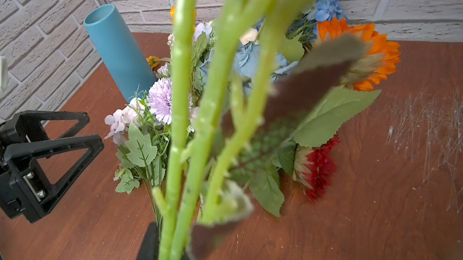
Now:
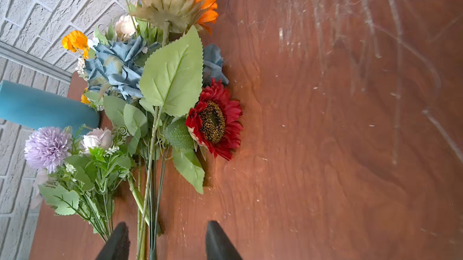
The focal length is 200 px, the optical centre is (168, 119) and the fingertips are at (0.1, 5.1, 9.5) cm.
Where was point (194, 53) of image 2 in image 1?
[354, 107]
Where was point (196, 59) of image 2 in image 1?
[349, 112]
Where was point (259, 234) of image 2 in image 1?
out of view
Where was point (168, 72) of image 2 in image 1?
[321, 108]
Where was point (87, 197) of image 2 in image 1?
[160, 160]
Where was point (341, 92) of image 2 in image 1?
[437, 203]
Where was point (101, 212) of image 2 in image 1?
[161, 180]
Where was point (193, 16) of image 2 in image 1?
[358, 78]
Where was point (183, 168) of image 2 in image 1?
[253, 184]
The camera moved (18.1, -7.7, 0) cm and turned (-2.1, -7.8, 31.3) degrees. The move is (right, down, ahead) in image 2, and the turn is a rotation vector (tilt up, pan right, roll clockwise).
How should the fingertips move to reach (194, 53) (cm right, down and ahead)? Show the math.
In image 1: (354, 107)
Lens distortion: small
Without the rotation = (354, 107) rotated by (2.1, 7.8, -31.3) degrees = (371, -21)
Shift in x = 371 - 194 = 177 px
Pixels from centre = 371 - 168 = 203 px
Depth = (focal length * move right - pixels from centre * move ahead) / shift = (200 * 18.1 - 203 * 0) / 177 = (3620 - 0) / 177 = 3620 / 177 = 20.5 cm
Right of the camera ≈ 2.7 cm
Down from the camera ≈ -6.4 cm
Offset = (right, down, depth) - fingertips = (2.7, -6.4, 20.5) - (0.1, 5.1, 9.5) = (2.6, -11.5, 11.0) cm
Between the fingers? no
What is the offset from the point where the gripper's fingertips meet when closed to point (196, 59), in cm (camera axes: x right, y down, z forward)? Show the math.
In image 1: (349, 112)
Lens distortion: small
Without the rotation = (349, 112) rotated by (2.1, 7.8, -31.3) degrees = (368, -12)
Shift in x = 368 - 196 = 172 px
Pixels from centre = 368 - 168 = 200 px
Depth = (focal length * move right - pixels from centre * move ahead) / shift = (200 * 18.1 - 200 * 0) / 172 = (3620 - 0) / 172 = 3620 / 172 = 21.0 cm
Right of the camera ≈ 2.9 cm
Down from the camera ≈ -5.9 cm
Offset = (right, down, depth) - fingertips = (2.9, -5.9, 21.0) - (0.1, 5.1, 9.5) = (2.8, -11.0, 11.5) cm
Between the fingers? no
